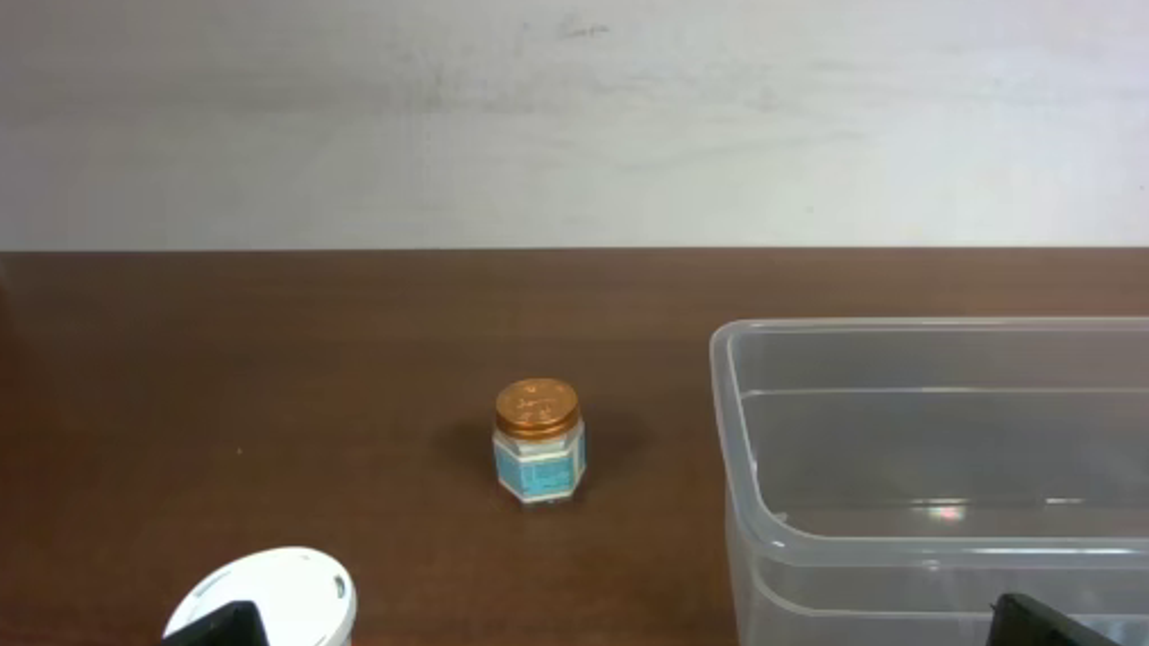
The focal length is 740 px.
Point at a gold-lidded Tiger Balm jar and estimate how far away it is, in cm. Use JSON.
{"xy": [538, 436], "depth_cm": 33.9}
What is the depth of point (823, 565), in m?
0.207
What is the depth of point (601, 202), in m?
0.599
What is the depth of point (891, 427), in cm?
32.8
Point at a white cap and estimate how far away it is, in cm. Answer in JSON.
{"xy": [293, 579], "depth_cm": 16.3}
